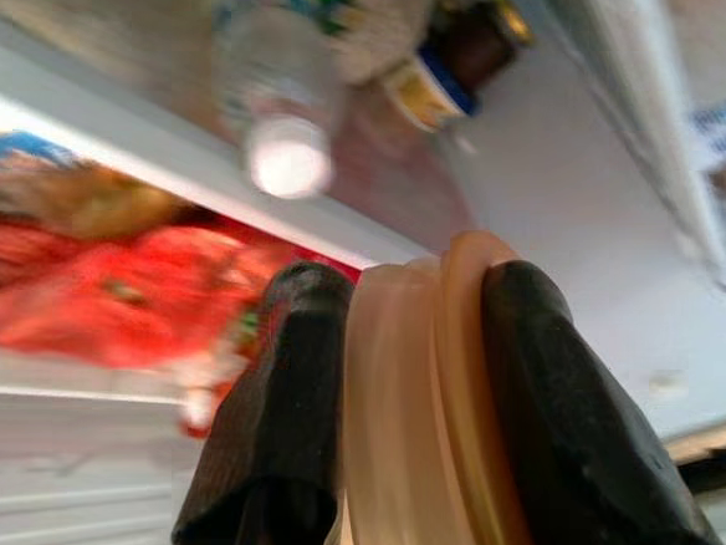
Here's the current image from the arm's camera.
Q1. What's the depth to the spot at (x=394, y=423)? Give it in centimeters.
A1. about 7.2 centimetres

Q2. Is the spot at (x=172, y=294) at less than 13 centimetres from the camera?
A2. no

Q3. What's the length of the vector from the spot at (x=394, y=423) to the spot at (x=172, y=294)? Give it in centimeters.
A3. about 27.9 centimetres

